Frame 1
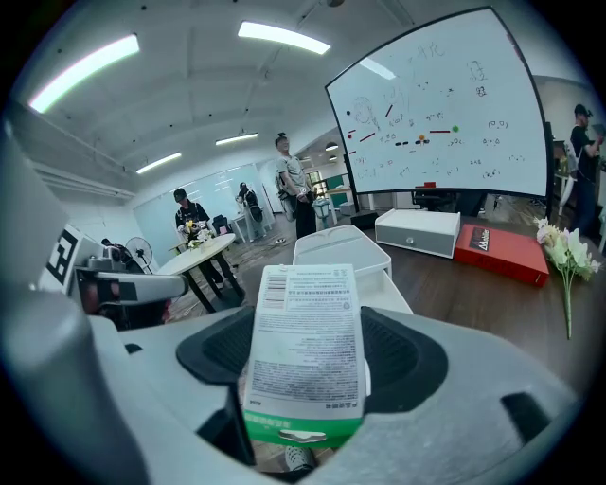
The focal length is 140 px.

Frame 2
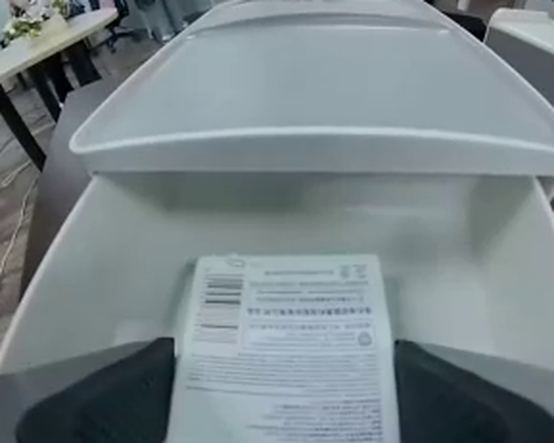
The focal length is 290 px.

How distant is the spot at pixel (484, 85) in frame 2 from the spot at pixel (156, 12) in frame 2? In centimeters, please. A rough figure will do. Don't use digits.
Four hundred twelve centimetres

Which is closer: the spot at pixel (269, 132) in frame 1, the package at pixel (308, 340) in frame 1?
The package at pixel (308, 340) in frame 1

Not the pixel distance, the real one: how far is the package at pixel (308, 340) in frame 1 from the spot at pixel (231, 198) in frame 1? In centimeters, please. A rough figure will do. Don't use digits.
Five hundred twenty-two centimetres

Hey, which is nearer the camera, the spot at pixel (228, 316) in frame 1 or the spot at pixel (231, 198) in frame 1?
The spot at pixel (228, 316) in frame 1

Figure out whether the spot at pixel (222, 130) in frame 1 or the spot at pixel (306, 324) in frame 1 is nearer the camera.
The spot at pixel (306, 324) in frame 1

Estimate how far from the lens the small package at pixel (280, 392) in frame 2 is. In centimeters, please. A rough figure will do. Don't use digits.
Eight centimetres

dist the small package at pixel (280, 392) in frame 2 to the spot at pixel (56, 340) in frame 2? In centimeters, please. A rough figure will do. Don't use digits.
Eight centimetres

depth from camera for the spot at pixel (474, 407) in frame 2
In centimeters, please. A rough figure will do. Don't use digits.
Five centimetres

